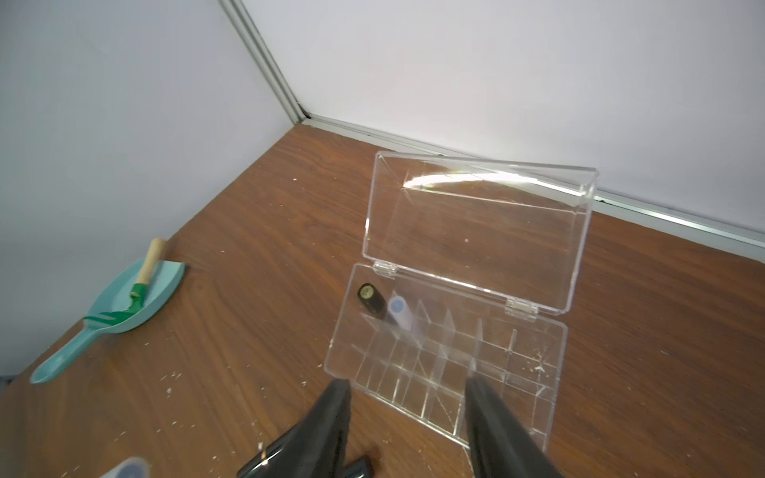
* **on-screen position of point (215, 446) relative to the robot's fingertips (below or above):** Below
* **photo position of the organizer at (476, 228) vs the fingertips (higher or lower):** Higher
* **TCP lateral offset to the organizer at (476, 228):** Right by 11.0 cm
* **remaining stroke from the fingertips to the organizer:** 27.3 cm
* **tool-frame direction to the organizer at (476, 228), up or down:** Down
